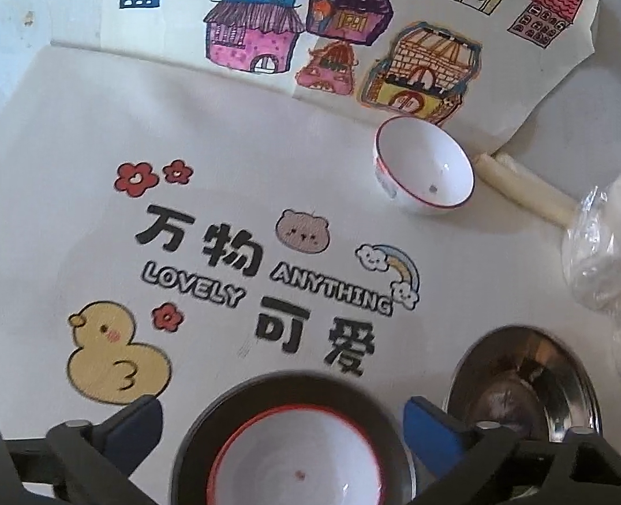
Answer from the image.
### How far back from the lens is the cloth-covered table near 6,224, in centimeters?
24.7 centimeters

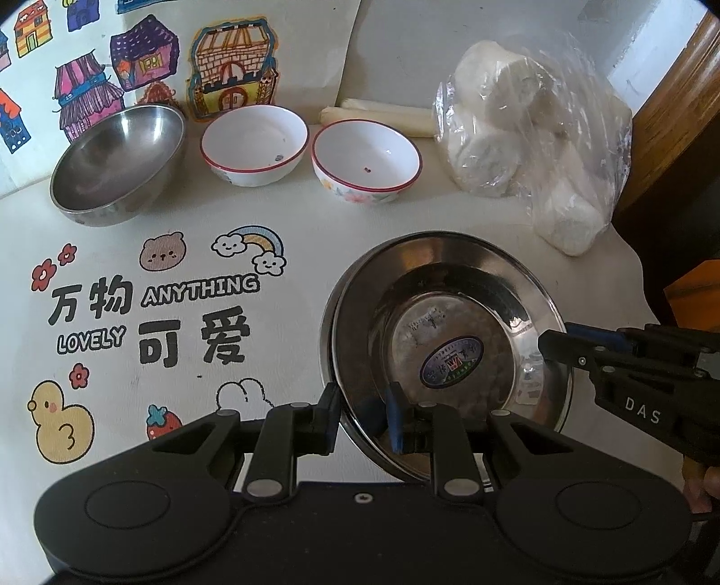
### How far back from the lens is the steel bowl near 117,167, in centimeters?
21.3 centimeters

